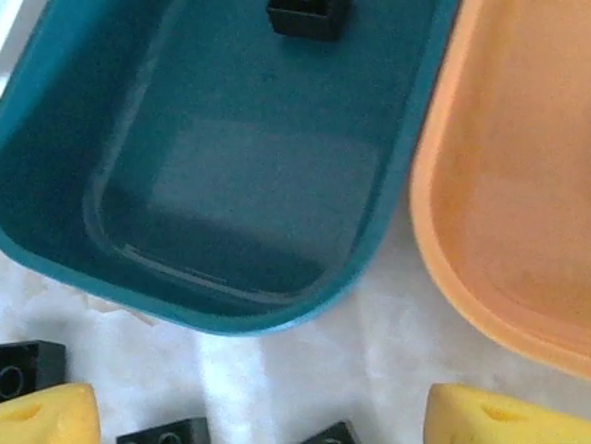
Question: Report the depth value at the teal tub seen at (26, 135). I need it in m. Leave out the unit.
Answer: 0.233

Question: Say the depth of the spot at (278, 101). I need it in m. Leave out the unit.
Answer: 0.270

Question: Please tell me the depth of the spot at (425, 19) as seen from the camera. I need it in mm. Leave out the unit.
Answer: 265

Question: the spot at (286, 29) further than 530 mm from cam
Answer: No.

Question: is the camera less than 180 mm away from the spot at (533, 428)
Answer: Yes.

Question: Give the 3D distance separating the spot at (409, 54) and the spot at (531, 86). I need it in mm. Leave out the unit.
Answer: 54

